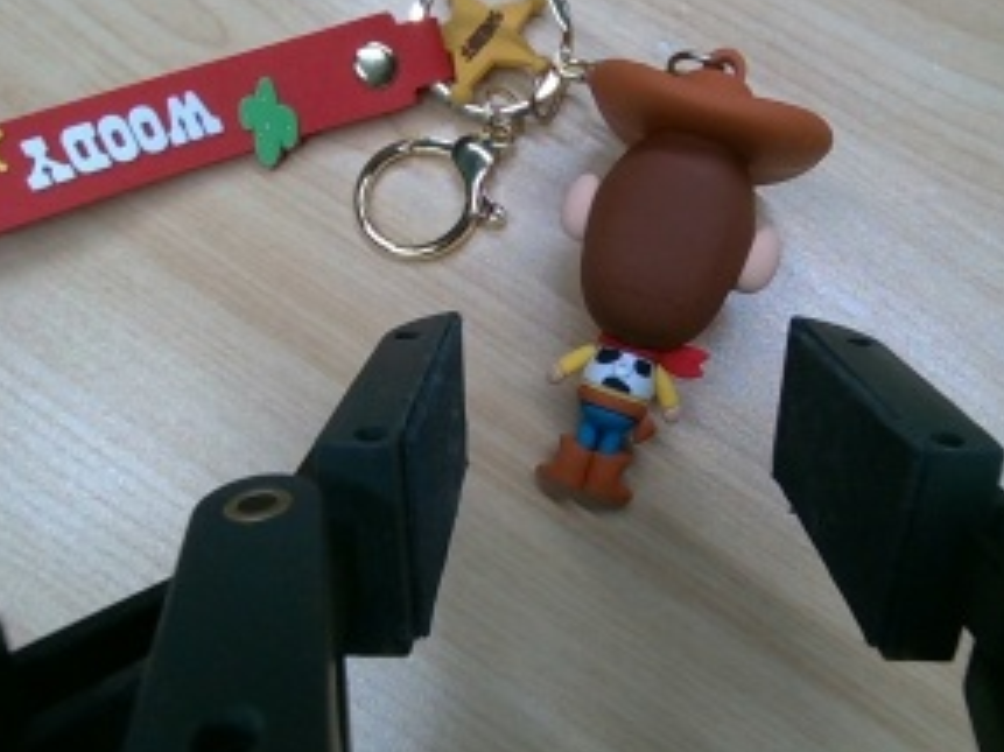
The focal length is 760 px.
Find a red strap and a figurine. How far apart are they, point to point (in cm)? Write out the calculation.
Red strap: at (106, 145), depth ≈ 13.1 cm
Figurine: at (680, 250), depth ≈ 11.8 cm
Gap in the image plane ≈ 9.9 cm
Depth gap = 13.1 - 11.8 = 1.3 cm
Total distance = √(gap in the image plane² + depth gap²) = √(9.9² + 1.3²) = 10.0 cm
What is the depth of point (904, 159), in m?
0.148
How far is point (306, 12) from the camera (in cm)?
15.1
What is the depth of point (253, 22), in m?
0.150
